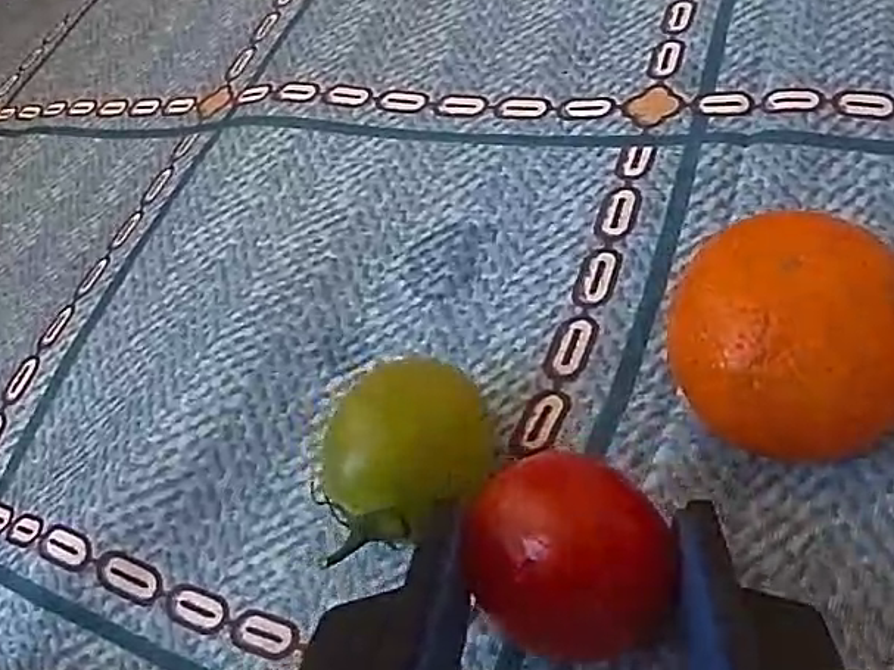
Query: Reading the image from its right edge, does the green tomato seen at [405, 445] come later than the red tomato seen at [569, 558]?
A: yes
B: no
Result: A
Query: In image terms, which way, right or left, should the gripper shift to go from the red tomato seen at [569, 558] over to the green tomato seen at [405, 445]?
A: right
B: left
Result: B
